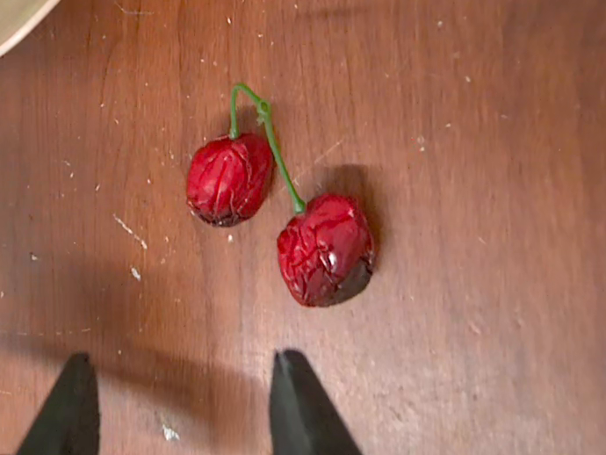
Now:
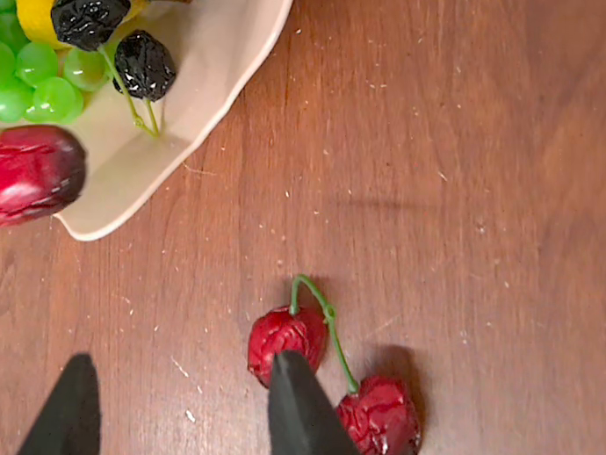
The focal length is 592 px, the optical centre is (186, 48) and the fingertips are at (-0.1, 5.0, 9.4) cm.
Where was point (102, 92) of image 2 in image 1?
out of view
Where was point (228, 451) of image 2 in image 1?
[175, 305]
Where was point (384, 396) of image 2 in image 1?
[332, 211]
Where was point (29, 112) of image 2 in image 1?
out of view
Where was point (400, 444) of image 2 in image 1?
[351, 261]
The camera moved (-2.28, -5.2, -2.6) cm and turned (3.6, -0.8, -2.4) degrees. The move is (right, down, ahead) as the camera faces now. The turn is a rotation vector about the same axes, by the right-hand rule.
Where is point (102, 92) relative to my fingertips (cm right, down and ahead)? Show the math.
Match in image 1: out of view, so can't triangulate
Depth: about 28.6 cm
Right of the camera = (x - centre x) * depth / focal length = (102 - 186) * 28.6 / 592 = -4.1 cm
Down from the camera = (y - centre y) * depth / focal length = (92 - 48) * 28.6 / 592 = 2.1 cm
From the fingertips = (right, down, depth) - fingertips = (-4.1, 2.1, 28.6) - (-0.1, 5.0, 9.4) = (-4.0, -2.9, 19.2) cm
Between the fingers? no
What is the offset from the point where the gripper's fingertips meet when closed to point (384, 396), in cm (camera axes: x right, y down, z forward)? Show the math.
Match in image 1: (332, 211)
Lens distortion: small, but non-square pixels can throw off triangulation
Depth: about 20.2 cm
Right of the camera: about 6.8 cm
Down from the camera: about 11.2 cm
From the fingertips = (right, down, depth) - fingertips = (6.8, 11.2, 20.2) - (-0.1, 5.0, 9.4) = (6.9, 6.2, 10.8) cm
Between the fingers? no
